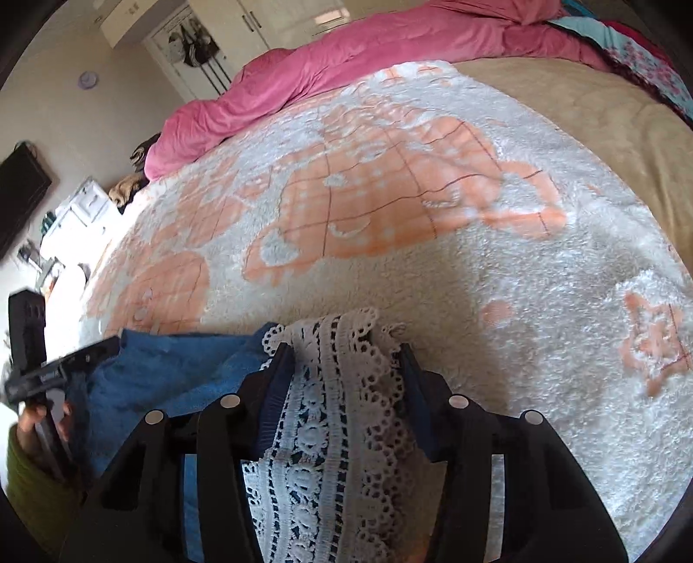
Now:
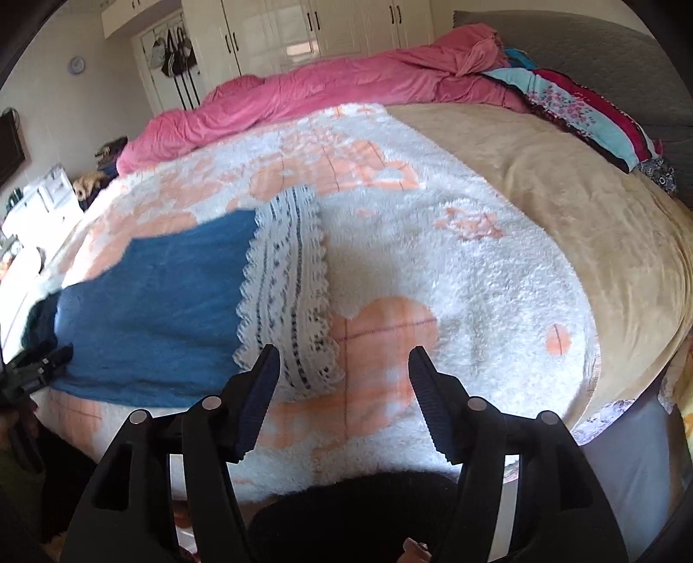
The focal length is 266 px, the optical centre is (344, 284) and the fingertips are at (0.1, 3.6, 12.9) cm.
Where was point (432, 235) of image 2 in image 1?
[618, 398]
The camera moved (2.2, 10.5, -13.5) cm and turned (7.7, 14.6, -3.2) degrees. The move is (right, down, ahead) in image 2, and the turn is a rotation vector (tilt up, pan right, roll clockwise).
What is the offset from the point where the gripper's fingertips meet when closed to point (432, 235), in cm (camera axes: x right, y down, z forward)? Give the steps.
Match in image 1: (618, 398)
Lens distortion: too large to triangulate
Depth ≈ 21.5 cm
Right of the camera ≈ 7.5 cm
Down from the camera ≈ -4.2 cm
Offset = (right, down, depth) − fingertips = (7.5, -4.2, 21.5) − (0.1, 3.6, 12.9) = (7.4, -7.8, 8.6) cm
Between the fingers? no
